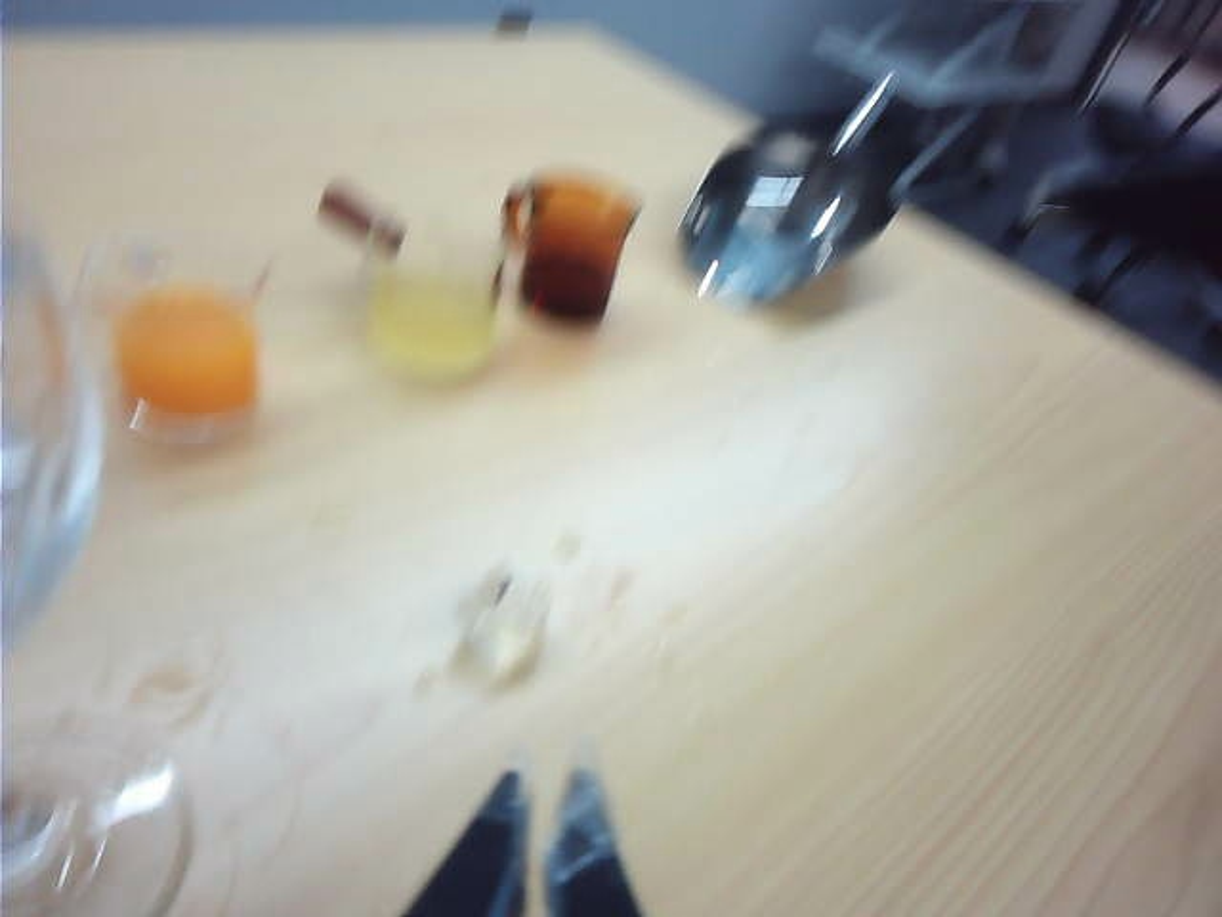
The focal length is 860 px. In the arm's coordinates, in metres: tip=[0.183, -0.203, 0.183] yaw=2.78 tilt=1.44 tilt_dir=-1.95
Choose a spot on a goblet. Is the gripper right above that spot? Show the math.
Goblet: pixel (39, 478)
Where the gripper would land: below the picture
Gap right in the picture ≈ -0.075 m
Gap up in the picture ≈ 0.043 m
Picture right, in the arm's axes = (cos(yaw), sin(yaw)) = (cos(2.78), sin(2.78)) = (-0.935, 0.354)
Picture up, in the arm's axes = (-sin(yaw), cos(yaw)) = (-0.354, -0.935)
Move = gap right × picture right + gap up × picture up = -0.075 × (-0.935, 0.354) + 0.043 × (-0.354, -0.935) = (0.055, -0.067) m
Target = tip + move = (0.183, -0.203) + (0.055, -0.067) = (0.238, -0.270) m
Length of the move = √(0.055² + (-0.067)²) = 0.087 m
Lined up (within 0.02 m)? 0.087 ≥ 0.02, so no
